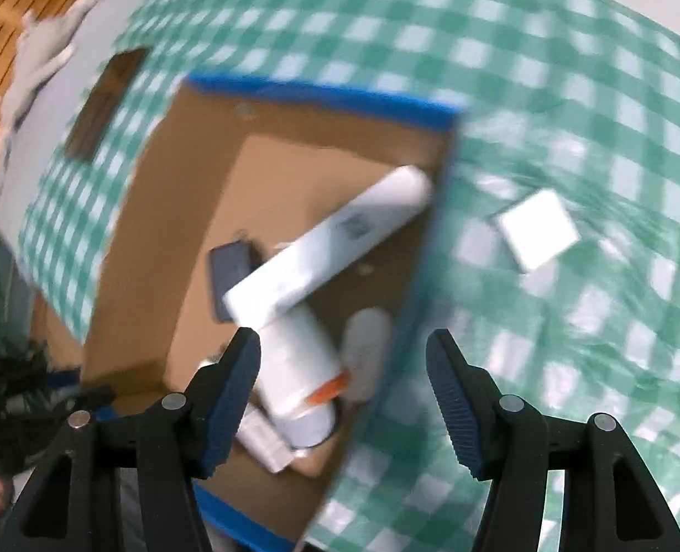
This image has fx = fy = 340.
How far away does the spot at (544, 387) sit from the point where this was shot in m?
Approx. 0.226 m
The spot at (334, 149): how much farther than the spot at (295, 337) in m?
Approx. 0.050 m
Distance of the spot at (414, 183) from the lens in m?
Approx. 0.263 m
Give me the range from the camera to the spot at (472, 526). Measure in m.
Approx. 0.228 m
